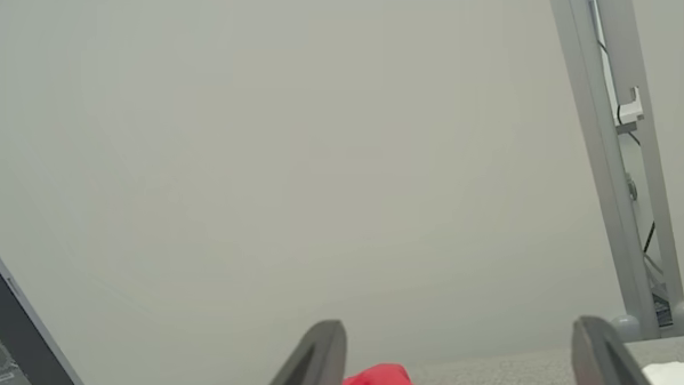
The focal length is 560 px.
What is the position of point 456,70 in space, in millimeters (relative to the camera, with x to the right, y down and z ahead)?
(125, -134, 619)

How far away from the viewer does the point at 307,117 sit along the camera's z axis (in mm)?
714

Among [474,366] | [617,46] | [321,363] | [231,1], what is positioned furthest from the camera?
[231,1]

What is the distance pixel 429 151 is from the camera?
661mm

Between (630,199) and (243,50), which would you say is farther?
(243,50)

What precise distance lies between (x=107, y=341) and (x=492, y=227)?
2.273 ft

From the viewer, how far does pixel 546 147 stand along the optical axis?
60.3 centimetres

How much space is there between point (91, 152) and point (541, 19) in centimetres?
63.8

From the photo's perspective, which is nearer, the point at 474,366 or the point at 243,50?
the point at 474,366

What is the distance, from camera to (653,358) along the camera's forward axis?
13.67 inches

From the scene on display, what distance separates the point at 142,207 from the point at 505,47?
558 millimetres

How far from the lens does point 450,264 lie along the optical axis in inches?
27.43

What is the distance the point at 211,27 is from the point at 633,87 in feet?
1.60

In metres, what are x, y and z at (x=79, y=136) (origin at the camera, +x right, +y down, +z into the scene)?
(-0.359, -0.075, 0.870)

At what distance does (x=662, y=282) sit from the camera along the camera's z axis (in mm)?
599

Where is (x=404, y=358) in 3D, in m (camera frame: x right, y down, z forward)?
(0.085, 0.230, 0.770)

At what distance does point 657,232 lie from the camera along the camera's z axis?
58.4 cm

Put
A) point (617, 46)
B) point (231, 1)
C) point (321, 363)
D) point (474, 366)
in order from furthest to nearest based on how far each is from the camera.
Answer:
point (231, 1)
point (617, 46)
point (474, 366)
point (321, 363)

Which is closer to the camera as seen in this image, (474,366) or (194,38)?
(474,366)

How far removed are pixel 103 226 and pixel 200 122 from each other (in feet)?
0.85

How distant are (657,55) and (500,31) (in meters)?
0.16

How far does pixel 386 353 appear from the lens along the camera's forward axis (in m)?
0.78

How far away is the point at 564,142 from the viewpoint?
0.59 metres
